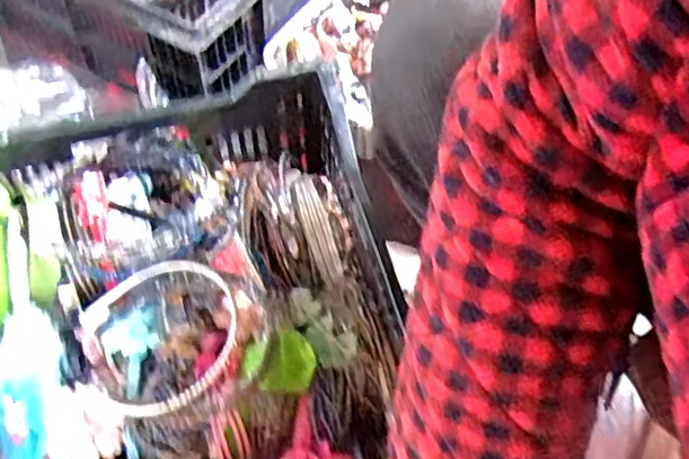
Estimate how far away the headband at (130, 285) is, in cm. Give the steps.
Endpoints: (82, 345), (225, 280)
True size ≈ 12.3 cm
Size in the image = sqrt((225 - 82)^2 + (345 - 280)^2) = 157 px
Focal length ≈ 680 px
Distance = focal length * true size / size in the image = 680 * 12.3 / 157 = 53.3 cm
